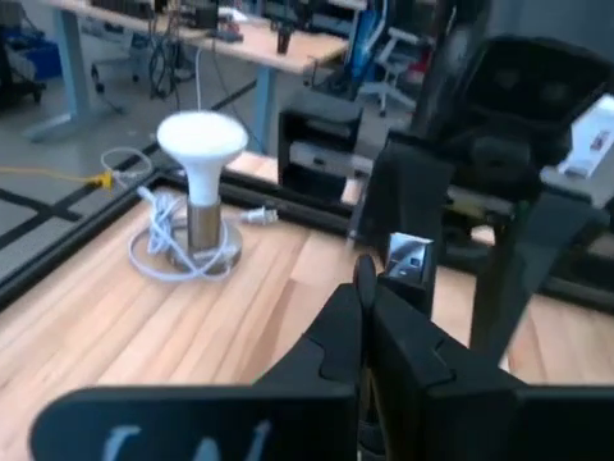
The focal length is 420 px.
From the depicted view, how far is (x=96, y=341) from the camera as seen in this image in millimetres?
411

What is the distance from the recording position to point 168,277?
0.483 metres

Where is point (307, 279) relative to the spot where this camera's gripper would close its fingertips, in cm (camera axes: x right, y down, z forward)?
(-1.4, 4.3, 42.1)

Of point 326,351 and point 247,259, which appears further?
point 247,259

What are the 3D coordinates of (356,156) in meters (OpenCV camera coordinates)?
(0.023, -0.034, 0.191)

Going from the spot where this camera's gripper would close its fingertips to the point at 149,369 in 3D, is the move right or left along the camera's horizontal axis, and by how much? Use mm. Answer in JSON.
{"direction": "left", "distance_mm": 164}

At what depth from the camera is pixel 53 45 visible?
9.583ft

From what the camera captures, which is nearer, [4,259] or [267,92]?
[4,259]

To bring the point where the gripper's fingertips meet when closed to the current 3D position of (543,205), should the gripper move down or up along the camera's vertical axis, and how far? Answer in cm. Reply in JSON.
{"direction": "up", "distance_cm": 3.0}

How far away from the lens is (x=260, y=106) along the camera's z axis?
209.9cm

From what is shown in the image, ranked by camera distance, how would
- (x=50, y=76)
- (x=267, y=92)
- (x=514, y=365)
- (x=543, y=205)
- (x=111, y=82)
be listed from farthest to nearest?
(x=111, y=82)
(x=50, y=76)
(x=267, y=92)
(x=514, y=365)
(x=543, y=205)

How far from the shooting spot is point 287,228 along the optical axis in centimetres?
61.2

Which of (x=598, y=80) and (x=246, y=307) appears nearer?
(x=598, y=80)

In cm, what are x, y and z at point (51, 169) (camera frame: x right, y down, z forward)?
(-130.5, -31.1, 217.3)

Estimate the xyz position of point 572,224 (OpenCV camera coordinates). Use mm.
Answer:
(105, -2, 158)

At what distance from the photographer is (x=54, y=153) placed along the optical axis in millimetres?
2317

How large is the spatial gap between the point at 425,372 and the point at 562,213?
130 millimetres

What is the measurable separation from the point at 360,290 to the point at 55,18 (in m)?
2.870

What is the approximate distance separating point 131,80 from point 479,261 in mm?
3445

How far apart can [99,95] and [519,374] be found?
3294 mm

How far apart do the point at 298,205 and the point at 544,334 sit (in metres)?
0.384

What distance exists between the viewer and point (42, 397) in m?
0.357

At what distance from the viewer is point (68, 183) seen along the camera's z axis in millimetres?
2098

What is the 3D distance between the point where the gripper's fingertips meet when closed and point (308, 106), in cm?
10.0

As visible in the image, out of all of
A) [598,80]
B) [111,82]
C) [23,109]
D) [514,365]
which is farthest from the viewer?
[111,82]

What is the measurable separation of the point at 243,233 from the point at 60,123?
8.022 feet

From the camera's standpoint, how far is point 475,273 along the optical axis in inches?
23.16
